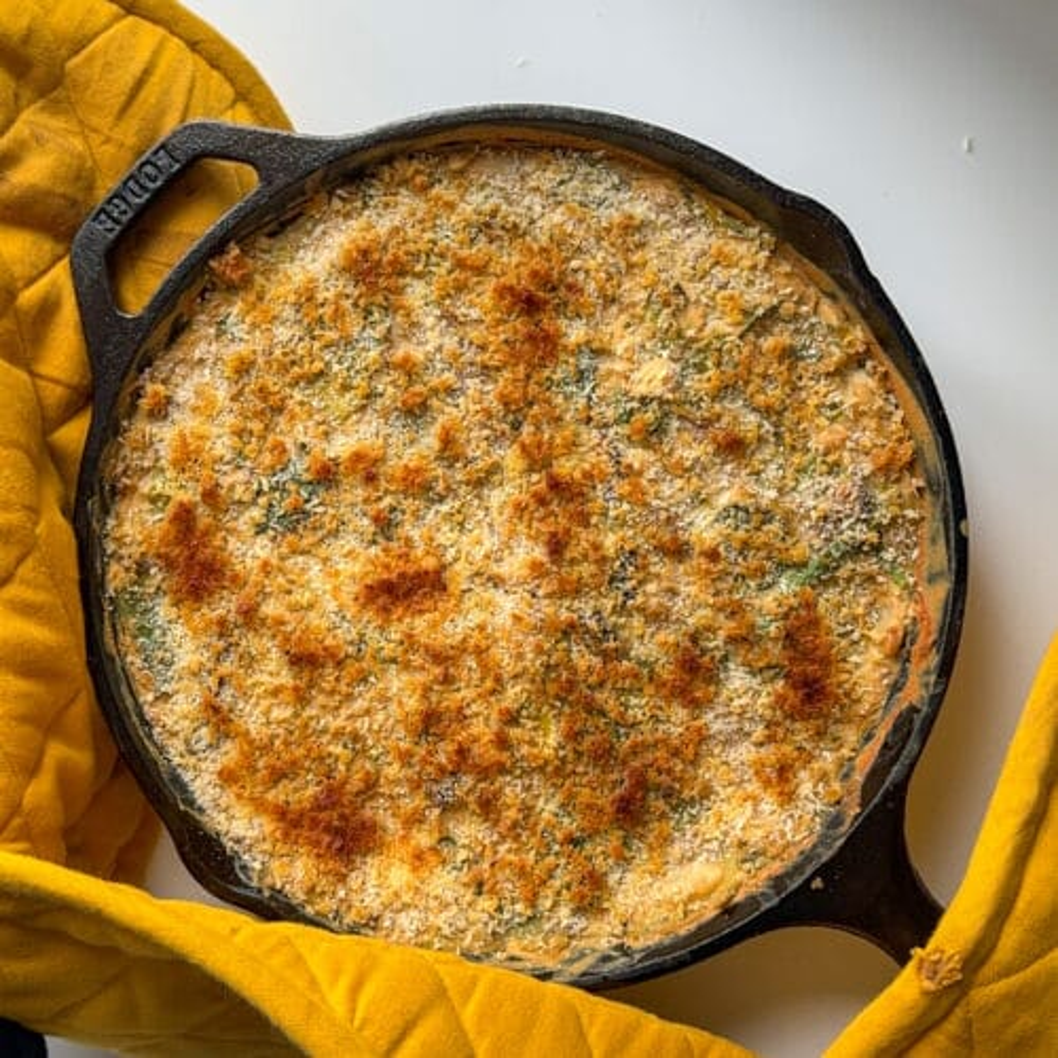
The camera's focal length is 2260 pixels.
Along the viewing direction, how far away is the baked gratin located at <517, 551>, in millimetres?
802 mm.
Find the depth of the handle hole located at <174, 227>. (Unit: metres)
0.804 m.
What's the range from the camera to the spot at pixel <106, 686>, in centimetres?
78.7 cm.
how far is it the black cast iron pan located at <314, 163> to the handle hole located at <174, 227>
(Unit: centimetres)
6.1 cm.
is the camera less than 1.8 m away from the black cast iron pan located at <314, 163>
Yes.
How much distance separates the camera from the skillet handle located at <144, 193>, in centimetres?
78.0 cm.
